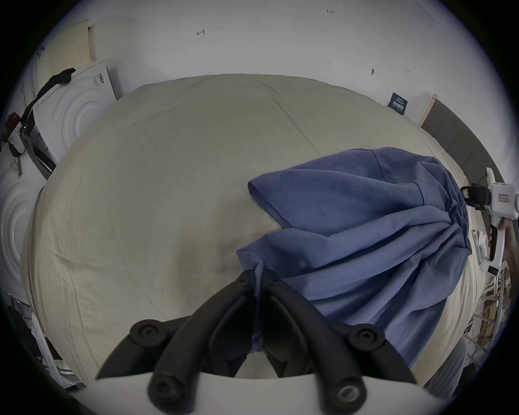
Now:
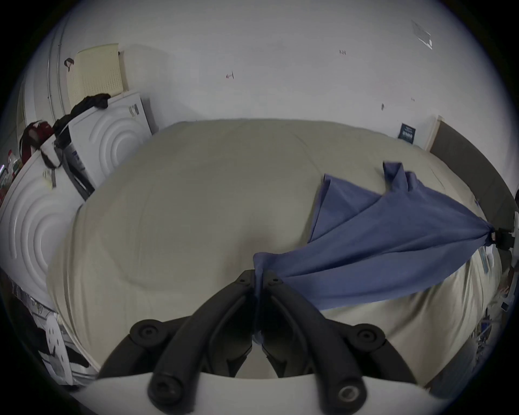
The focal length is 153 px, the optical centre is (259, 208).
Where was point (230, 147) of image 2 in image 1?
[183, 98]
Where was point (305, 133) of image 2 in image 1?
[277, 84]
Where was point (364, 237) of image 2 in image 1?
[343, 192]
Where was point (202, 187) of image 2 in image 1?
[138, 140]
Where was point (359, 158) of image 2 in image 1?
[340, 110]
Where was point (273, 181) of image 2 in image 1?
[220, 123]
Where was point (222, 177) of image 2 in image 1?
[162, 126]
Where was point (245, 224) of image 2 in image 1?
[167, 174]
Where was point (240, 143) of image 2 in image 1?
[196, 93]
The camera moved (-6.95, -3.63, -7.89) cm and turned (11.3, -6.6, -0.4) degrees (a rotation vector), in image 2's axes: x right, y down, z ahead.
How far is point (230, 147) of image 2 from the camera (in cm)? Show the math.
Match in image 1: (183, 98)
Lens distortion: too large to triangulate
Estimated depth ≈ 47.1 cm
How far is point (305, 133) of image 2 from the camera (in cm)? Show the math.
Match in image 1: (277, 84)
Lens distortion: too large to triangulate
Estimated depth ≈ 56.3 cm
